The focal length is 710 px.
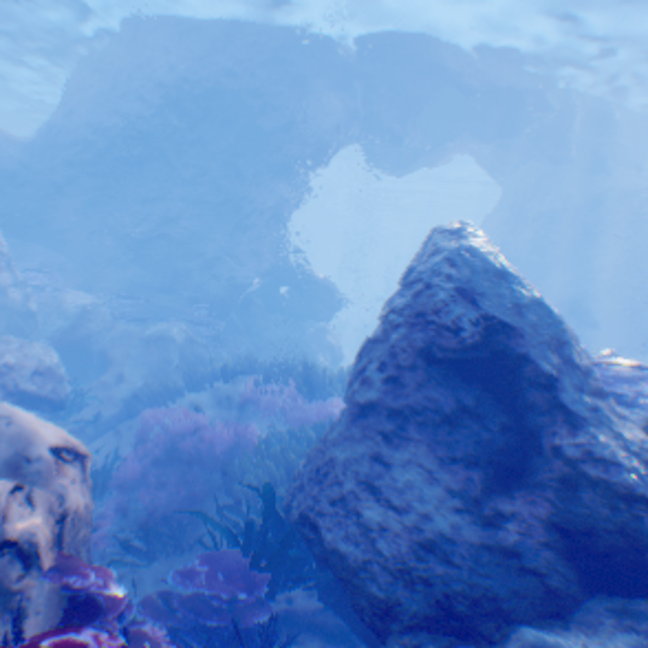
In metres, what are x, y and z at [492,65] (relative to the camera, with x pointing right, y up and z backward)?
(5.70, 9.00, -24.13)

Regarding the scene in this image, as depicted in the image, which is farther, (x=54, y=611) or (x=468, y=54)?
(x=468, y=54)

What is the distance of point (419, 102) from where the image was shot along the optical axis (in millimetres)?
24447

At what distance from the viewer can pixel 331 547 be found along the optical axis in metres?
6.35

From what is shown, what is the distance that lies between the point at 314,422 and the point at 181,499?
299 centimetres

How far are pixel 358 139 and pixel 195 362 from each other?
37.4 ft

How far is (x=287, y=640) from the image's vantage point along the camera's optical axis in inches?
301

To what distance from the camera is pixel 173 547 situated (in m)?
11.1

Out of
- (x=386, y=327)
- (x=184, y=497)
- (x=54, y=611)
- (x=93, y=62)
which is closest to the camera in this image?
(x=54, y=611)

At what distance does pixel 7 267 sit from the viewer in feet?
54.9

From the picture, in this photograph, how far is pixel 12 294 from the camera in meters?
16.8

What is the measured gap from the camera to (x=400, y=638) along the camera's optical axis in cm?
571

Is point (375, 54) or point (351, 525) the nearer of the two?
point (351, 525)

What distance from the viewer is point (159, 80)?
21.2 m

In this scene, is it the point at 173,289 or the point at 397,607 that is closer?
the point at 397,607

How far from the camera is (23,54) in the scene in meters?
27.0

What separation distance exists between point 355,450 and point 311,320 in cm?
1849

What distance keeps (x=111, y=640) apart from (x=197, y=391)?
13.7 metres

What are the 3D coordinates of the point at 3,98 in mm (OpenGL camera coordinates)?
(-17102, 12024, -34588)

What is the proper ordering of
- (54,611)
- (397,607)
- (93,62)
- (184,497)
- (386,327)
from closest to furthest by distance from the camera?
(54,611), (397,607), (386,327), (184,497), (93,62)

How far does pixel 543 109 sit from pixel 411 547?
72.8 ft

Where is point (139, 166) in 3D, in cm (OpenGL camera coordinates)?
(-607, 520, -2205)

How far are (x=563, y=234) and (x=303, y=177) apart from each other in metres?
11.0
